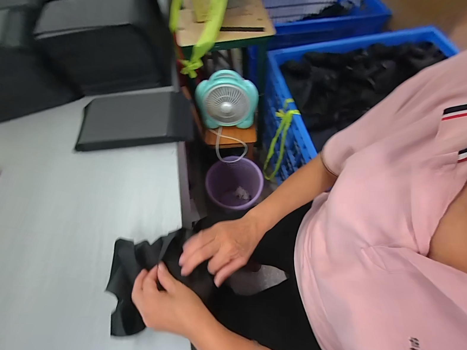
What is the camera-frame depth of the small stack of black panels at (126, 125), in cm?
57.1
